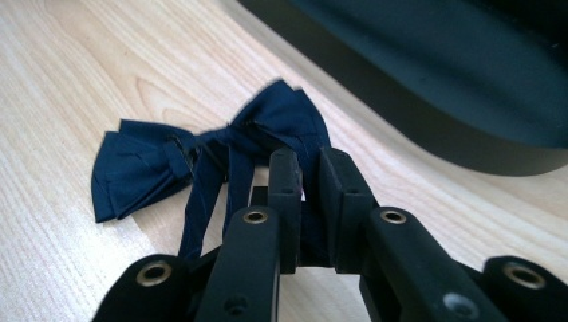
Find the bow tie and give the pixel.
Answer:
(201, 154)

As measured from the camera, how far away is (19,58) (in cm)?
17.9

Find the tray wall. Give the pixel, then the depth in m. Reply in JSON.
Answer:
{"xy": [414, 101], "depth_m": 0.145}

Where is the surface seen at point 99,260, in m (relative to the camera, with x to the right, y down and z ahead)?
(-0.079, 0.043, 0.125)

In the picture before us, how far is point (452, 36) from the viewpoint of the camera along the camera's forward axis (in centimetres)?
20.7

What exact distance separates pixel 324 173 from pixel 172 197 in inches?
2.81

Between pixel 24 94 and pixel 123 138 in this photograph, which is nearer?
pixel 123 138

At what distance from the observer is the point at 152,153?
0.439 feet

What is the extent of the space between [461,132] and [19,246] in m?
0.207

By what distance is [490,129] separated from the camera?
6.60 inches

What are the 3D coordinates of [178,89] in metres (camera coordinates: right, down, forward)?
(-0.063, -0.043, 0.174)

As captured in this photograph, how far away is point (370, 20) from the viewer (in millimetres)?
211

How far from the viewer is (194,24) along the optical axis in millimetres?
203

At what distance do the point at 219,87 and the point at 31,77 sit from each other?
11.1 centimetres

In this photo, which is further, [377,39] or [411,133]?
[377,39]

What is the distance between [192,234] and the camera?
0.111m

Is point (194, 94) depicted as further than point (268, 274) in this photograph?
Yes

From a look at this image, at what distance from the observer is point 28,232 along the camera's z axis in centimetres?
12.9

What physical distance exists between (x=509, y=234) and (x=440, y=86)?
0.306 feet
